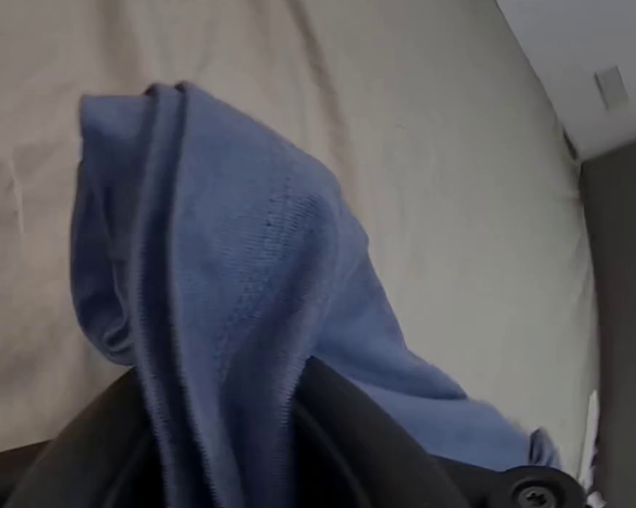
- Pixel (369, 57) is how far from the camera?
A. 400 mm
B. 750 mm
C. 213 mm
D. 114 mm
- A
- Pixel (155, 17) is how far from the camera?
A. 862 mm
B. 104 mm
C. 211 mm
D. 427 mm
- C
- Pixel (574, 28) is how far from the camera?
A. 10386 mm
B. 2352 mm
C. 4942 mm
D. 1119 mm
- D
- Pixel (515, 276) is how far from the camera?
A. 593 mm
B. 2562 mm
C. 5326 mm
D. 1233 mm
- A
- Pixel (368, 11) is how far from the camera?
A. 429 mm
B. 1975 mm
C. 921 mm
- A
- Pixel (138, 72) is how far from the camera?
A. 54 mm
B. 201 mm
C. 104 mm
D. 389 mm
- B
